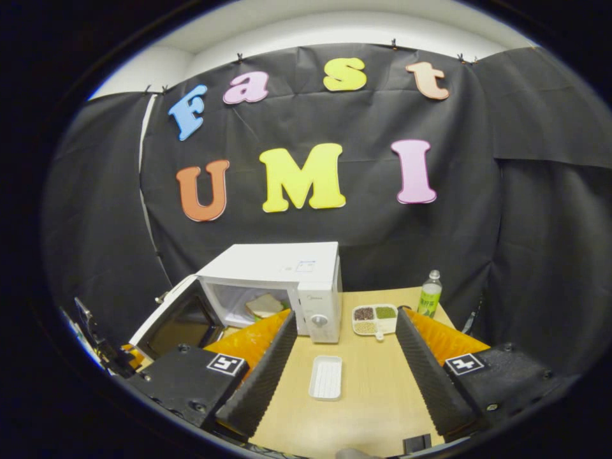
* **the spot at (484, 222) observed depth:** 65.9 centimetres.
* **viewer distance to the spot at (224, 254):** 74.9 centimetres.
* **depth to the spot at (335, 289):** 48.9 centimetres.
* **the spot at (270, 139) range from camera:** 79.7 centimetres.
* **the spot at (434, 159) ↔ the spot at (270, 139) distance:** 70.0 centimetres.
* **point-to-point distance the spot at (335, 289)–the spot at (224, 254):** 47.8 centimetres.
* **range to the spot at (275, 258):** 64.3 centimetres.
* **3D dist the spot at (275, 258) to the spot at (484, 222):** 91.8 centimetres.
